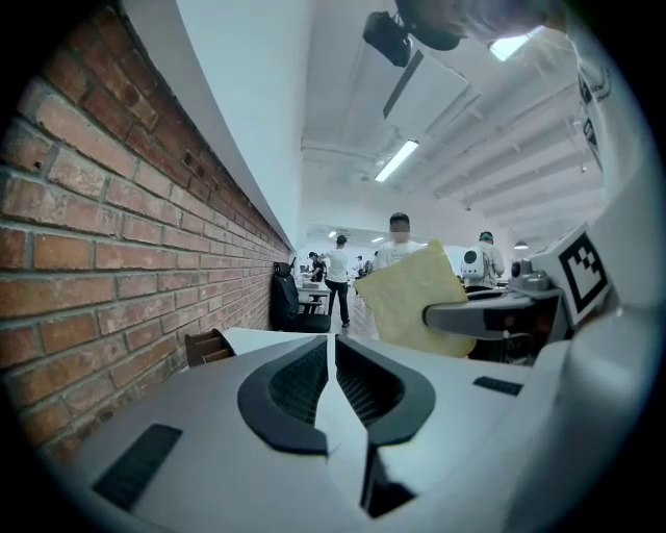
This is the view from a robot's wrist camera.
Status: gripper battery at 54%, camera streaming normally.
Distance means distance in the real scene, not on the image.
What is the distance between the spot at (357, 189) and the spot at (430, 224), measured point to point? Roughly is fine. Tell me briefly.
The distance is about 8 feet.
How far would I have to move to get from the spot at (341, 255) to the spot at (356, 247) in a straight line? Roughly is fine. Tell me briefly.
About 6 feet apart.
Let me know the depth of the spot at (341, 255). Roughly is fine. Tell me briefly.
Around 9 feet.
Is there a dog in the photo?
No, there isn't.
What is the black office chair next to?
The black office chair is next to the brick wall.
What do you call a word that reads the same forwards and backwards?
A palindrome.
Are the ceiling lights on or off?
They are on.
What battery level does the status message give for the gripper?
The gripper battery is at 54%.
